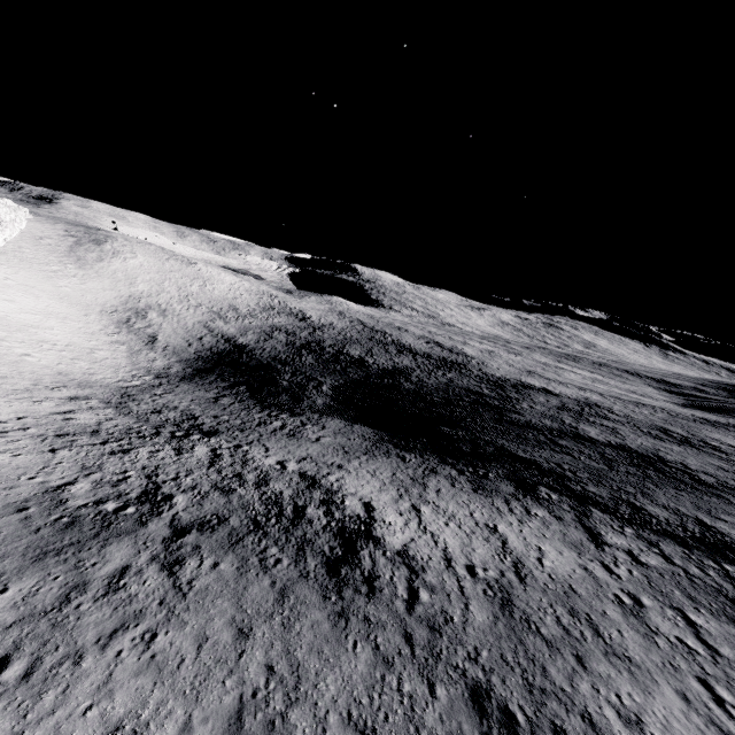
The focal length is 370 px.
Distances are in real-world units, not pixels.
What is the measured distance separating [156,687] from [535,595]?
41.9ft

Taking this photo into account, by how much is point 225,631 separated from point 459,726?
6411 millimetres

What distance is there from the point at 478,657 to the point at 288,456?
1917 cm

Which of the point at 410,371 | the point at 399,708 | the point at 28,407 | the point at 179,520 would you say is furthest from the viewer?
the point at 410,371

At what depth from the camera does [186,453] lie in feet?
81.7

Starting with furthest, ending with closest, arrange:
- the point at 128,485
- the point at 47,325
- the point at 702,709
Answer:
1. the point at 47,325
2. the point at 128,485
3. the point at 702,709

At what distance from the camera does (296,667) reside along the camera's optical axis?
9.46m

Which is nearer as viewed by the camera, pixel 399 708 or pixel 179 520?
pixel 399 708

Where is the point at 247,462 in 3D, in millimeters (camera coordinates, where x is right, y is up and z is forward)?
(-8108, -6401, 24828)

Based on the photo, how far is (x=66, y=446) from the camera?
2194 cm

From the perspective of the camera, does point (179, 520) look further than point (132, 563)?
Yes

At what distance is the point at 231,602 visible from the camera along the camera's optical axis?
11320mm

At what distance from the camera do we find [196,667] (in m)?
8.98

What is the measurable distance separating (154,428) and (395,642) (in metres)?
26.4

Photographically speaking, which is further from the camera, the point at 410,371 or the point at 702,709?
the point at 410,371

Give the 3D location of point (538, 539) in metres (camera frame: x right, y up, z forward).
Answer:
(8.73, -8.79, 18.81)

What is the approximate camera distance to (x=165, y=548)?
1348 cm

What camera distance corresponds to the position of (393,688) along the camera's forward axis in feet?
30.6

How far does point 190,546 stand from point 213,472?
8.36 metres

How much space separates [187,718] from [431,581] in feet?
29.1

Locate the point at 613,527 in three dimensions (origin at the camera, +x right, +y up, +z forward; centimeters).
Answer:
(1421, -924, 2120)

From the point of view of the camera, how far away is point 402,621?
11.7 m

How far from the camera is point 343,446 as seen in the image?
1272 inches
